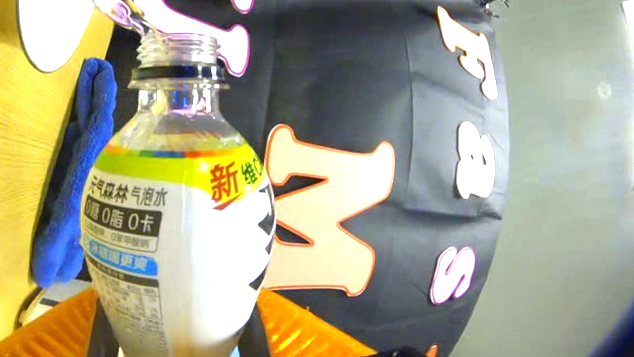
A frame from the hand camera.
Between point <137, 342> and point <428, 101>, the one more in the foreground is point <137, 342>.
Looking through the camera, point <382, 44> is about 85.5 cm away.
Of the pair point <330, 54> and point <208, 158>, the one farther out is point <330, 54>.
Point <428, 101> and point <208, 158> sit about 95.5 cm from each other.
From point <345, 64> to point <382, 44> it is 17.4 cm.
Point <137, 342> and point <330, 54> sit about 77.2 cm from each other.
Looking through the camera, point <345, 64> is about 77.2 cm away.
